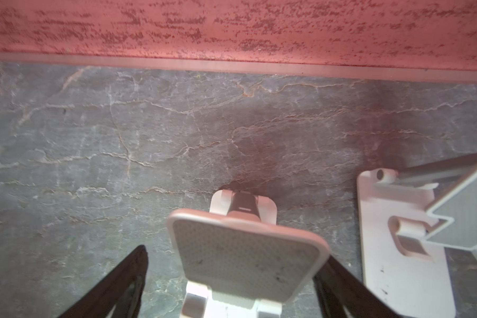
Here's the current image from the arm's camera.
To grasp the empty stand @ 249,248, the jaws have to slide right.
